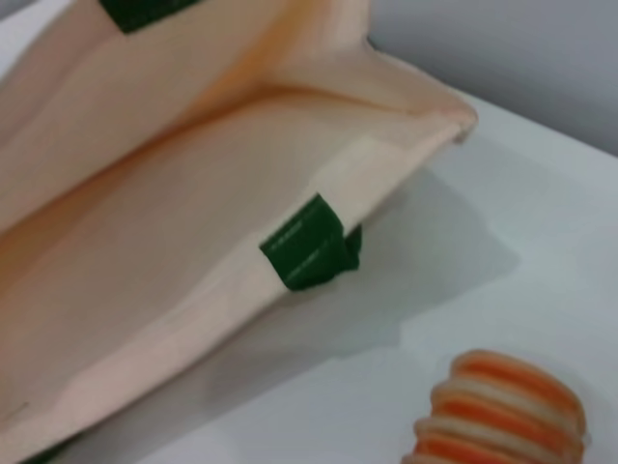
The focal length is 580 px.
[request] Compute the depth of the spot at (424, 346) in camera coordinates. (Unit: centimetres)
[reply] 28.9
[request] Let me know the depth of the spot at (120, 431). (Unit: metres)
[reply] 0.301
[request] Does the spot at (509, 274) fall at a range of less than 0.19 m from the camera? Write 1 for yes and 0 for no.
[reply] 0
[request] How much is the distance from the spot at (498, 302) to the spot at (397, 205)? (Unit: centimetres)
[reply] 8.3
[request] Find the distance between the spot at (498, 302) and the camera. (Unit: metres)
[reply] 0.293
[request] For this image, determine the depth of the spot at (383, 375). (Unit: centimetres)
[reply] 28.6
